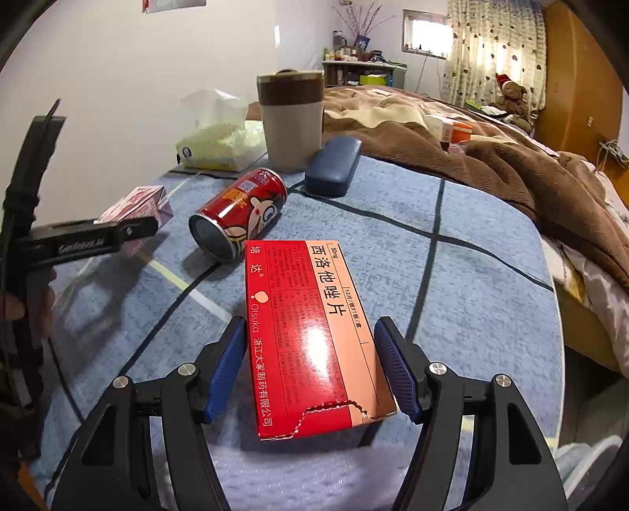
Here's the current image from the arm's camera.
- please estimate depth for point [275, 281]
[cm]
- Roughly 12.4 centimeters.
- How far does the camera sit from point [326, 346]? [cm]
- Point [326, 346] sits about 10.3 centimeters away.
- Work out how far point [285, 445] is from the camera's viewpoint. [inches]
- It's 4.1 inches away.
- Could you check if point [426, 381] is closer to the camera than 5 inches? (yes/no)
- Yes.
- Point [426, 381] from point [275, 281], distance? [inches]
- Close to 3.4 inches.
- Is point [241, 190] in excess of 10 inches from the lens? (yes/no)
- No.
